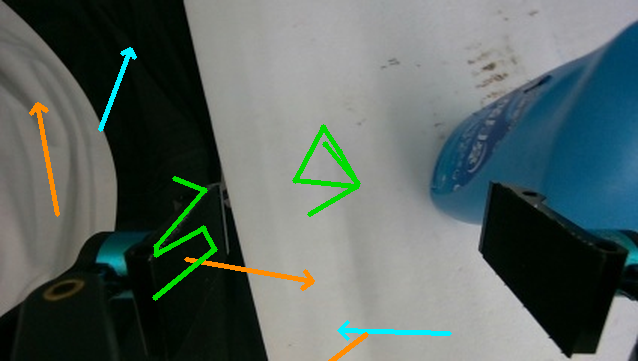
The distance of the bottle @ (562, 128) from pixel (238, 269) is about 23.4 cm.
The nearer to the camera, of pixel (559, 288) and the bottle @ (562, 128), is pixel (559, 288).
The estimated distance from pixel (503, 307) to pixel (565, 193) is 19.4 cm.
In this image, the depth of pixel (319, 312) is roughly 26.3 cm.
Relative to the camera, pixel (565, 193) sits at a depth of 10.5 cm.
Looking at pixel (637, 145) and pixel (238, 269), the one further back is pixel (238, 269).
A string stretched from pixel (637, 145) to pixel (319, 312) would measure 22.1 cm.
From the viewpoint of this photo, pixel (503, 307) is 25.9 cm away.
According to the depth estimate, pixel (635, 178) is 11.2 cm from the camera.
